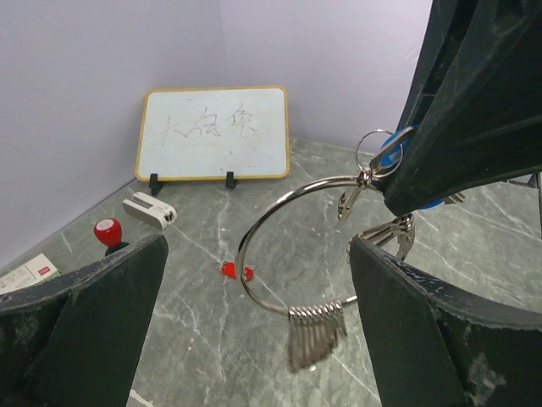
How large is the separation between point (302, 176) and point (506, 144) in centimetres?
55.8

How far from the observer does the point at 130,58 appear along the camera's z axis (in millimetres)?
634

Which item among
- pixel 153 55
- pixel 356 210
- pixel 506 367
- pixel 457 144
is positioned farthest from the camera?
pixel 153 55

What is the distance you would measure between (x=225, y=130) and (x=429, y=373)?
630 millimetres

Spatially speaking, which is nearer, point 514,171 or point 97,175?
point 514,171

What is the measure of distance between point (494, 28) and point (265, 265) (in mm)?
431

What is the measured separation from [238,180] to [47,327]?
0.57 metres

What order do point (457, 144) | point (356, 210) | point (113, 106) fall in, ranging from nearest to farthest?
point (457, 144) < point (356, 210) < point (113, 106)

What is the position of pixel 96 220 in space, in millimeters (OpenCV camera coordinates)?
(-313, 27, 592)

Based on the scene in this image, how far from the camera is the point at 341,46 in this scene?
26.84 inches

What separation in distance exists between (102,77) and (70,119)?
0.10 m

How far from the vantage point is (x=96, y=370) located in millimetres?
95

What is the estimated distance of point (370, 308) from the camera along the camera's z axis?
125 millimetres

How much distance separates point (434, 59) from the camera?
104mm

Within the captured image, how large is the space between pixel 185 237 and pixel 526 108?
0.50m

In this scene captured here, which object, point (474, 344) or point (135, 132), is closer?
point (474, 344)

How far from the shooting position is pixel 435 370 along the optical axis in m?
0.08

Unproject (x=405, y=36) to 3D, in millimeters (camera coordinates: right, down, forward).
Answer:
(253, -316, 615)

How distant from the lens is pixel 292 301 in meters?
0.43

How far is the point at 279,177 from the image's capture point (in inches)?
24.93

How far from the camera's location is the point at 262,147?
651mm

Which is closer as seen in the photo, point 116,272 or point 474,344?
point 474,344

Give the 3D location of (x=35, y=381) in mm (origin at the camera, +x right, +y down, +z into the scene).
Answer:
(-52, 39, 73)
